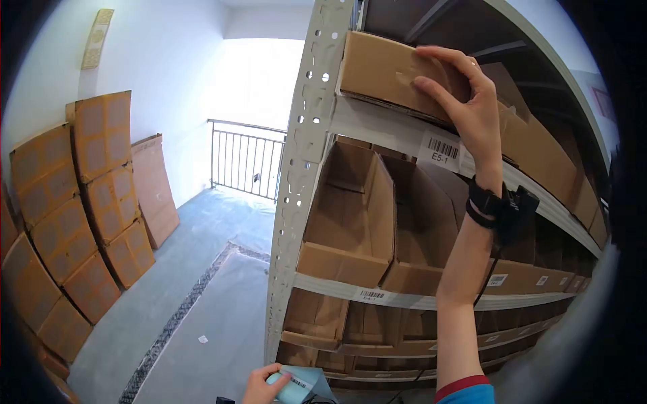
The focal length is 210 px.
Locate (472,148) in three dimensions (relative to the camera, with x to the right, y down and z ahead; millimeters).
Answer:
(169, -51, 160)

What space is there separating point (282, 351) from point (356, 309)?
442 mm

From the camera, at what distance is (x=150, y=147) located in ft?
5.42

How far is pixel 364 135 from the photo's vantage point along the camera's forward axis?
247 mm

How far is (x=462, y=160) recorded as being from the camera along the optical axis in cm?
22.7

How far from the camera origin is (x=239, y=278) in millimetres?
1771

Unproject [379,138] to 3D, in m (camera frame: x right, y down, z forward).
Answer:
(0.089, -0.075, 0.244)

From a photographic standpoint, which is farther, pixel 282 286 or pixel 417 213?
pixel 417 213

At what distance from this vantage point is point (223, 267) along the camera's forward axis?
194.5cm

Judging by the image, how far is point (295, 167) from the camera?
0.28 meters

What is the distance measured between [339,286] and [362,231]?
0.19 meters

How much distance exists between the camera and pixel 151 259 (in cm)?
160.1

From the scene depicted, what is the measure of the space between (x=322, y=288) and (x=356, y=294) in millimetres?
69

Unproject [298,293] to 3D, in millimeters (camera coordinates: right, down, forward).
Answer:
(-38, 336, 669)

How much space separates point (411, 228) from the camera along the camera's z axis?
60.7cm

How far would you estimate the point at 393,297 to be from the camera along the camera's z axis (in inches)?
14.16

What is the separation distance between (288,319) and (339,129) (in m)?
0.59

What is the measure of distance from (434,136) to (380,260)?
8.24 inches

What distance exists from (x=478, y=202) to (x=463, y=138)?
0.249ft
